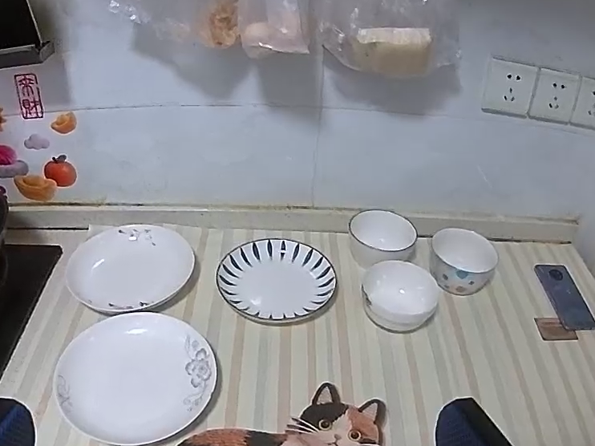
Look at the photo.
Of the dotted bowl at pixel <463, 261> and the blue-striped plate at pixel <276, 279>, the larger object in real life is the blue-striped plate.
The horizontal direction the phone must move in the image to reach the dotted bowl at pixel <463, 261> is left.
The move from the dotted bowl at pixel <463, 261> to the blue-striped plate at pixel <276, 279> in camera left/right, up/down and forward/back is 29.5 cm to the left, 2.8 cm down and 3.7 cm forward.
